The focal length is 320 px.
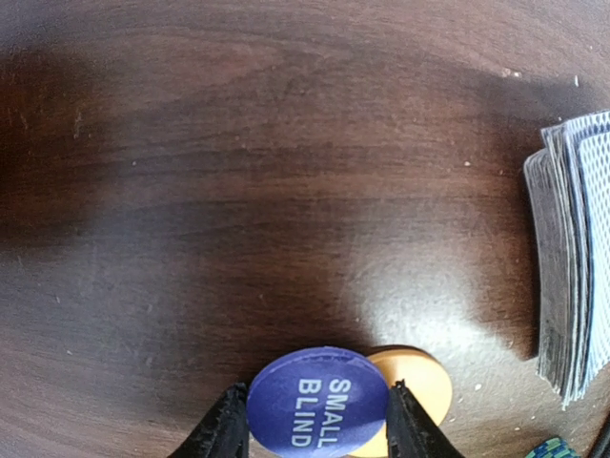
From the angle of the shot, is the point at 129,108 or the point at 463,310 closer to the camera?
the point at 129,108

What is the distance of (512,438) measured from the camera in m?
0.115

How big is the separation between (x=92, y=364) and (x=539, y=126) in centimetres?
17.7

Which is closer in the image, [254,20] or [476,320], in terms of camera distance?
[254,20]

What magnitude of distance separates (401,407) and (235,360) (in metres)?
0.051

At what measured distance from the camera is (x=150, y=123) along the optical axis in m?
0.077

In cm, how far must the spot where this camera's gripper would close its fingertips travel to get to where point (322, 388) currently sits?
1.3

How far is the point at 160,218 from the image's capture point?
0.083m

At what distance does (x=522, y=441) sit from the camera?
11.7 centimetres

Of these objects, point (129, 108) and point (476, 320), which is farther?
point (476, 320)

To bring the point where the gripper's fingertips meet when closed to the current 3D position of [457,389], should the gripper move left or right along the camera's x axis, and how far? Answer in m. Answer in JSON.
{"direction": "right", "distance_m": 0.053}

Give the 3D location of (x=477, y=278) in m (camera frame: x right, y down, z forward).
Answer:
(0.053, 0.013, 0.095)

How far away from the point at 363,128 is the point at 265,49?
0.035 m

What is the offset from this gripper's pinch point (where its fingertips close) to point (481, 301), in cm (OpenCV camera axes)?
(5.6, -3.1, 0.4)

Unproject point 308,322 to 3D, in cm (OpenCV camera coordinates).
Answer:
(-0.2, 2.5, 9.2)

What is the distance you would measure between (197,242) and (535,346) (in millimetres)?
131

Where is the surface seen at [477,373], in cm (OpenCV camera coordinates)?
(6.2, 5.1, 10.3)

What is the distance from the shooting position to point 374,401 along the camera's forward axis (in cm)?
8.1

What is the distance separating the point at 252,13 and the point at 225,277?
7.6 centimetres

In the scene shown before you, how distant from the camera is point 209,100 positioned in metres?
0.078

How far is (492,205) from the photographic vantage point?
91 mm

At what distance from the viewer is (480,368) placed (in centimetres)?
10.3

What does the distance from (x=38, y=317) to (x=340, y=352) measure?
0.107m

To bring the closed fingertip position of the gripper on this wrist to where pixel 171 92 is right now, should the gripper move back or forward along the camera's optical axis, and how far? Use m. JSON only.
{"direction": "back", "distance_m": 0.017}

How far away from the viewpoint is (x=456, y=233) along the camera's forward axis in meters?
0.091
